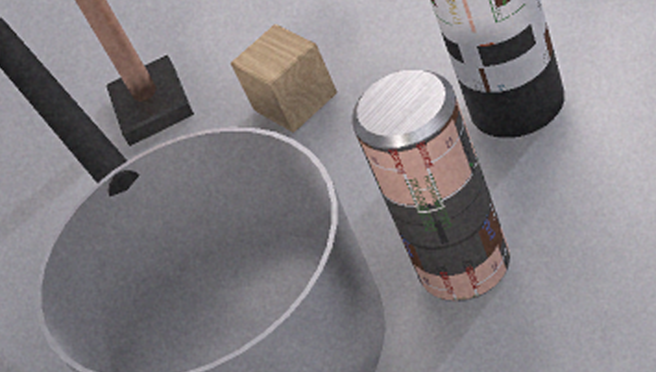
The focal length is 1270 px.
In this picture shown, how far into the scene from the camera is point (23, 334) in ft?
2.619

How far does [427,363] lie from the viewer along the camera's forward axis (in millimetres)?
685

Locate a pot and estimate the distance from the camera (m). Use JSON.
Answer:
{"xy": [204, 285], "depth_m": 0.770}

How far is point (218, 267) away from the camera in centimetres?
77.7

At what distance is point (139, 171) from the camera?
2.397ft

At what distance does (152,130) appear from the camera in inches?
34.73

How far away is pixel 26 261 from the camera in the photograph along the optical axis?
84.2 cm

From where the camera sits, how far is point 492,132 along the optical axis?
779 mm

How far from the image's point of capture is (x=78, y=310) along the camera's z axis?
71.5 centimetres
